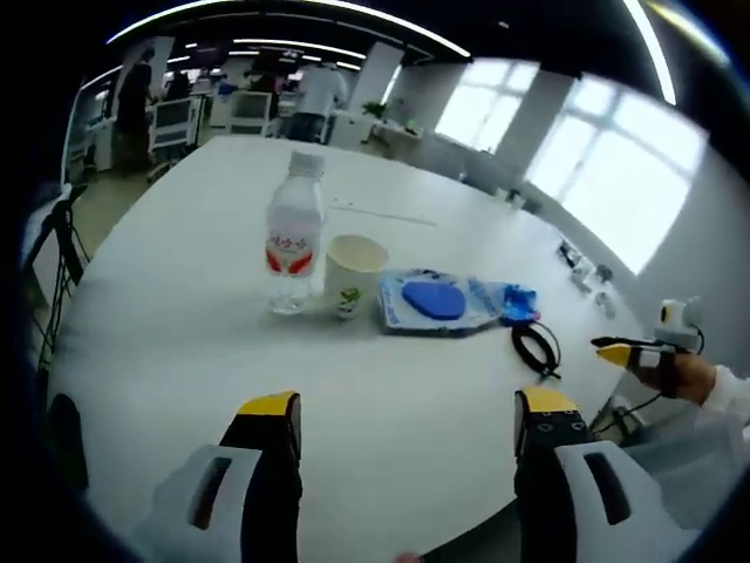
Q: How long is the paper cup please?
A: Around 3.7 inches long.
